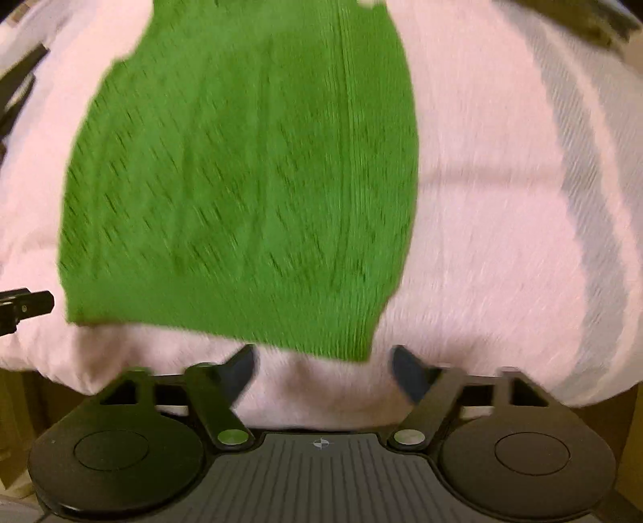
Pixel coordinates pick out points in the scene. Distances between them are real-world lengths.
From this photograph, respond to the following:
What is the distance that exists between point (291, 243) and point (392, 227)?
3.01 inches

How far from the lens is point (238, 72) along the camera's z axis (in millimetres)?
238

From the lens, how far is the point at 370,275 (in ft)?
0.72

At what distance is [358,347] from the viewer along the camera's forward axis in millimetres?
221

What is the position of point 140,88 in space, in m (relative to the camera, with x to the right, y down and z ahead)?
(-0.212, -0.234, 0.259)

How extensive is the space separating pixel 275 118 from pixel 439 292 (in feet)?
0.64

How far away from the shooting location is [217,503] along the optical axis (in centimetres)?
4.1

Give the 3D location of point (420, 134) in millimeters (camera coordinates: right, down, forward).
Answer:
(87, -128, 225)

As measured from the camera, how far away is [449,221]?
22.0 cm

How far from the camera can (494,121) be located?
217 mm

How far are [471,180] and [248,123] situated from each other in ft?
0.65

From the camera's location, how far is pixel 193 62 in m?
0.25

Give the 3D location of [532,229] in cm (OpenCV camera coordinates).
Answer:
(18.5, -4.8, 21.0)

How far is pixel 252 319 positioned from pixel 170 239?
10.1cm

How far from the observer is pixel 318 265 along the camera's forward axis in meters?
0.22

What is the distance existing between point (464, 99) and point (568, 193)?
0.13 m

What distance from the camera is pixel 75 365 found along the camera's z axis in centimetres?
25.2

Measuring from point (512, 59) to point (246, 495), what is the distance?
0.41m
